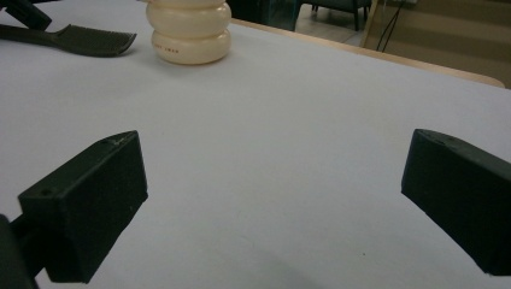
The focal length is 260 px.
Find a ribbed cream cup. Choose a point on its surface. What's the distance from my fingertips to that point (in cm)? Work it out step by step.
Where the fingertips would meet: pixel (275, 159), depth ~ 11.2 cm
Ribbed cream cup: pixel (189, 30), depth ~ 29.8 cm
Forward = object depth - fingertip depth = 29.8 - 11.2 = 18.6 cm
Right of the fingertips ~ -8.3 cm
Down from the fingertips ~ -13.6 cm
Distance = sqrt(forward**2 + right**2 + down**2) = sqrt(18.6**2 + (-8.3)**2 + (-13.6)**2) = 24.5 cm
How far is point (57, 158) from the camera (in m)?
0.191
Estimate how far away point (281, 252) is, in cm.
14.2
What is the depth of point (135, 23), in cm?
45.9
